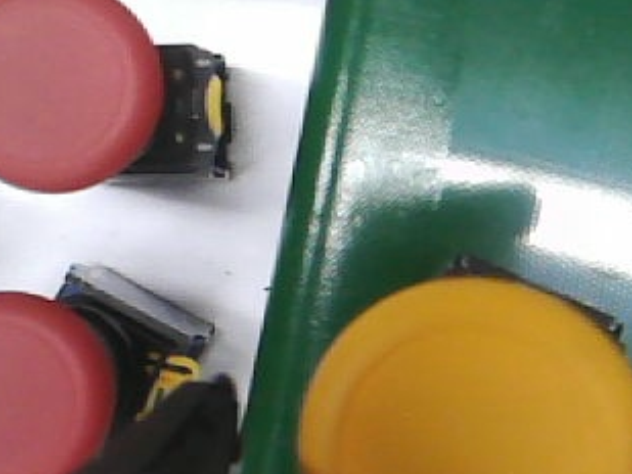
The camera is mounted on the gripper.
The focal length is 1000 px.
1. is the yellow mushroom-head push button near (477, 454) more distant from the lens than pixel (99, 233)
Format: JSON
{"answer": false}
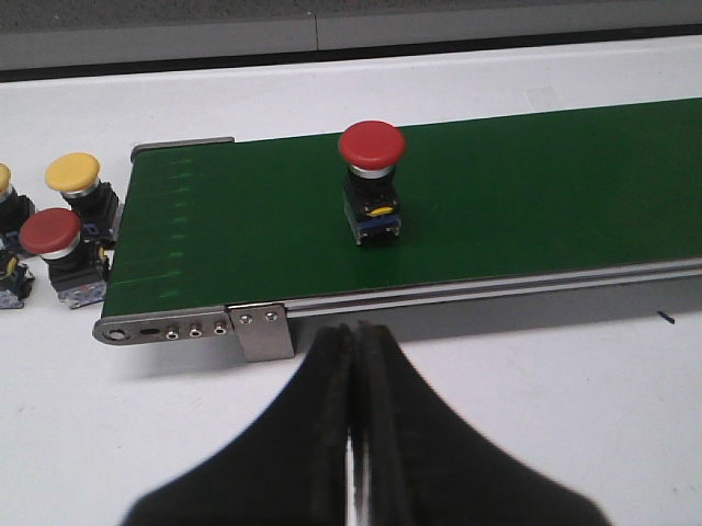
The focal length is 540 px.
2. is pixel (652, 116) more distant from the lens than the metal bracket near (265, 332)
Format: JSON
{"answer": true}
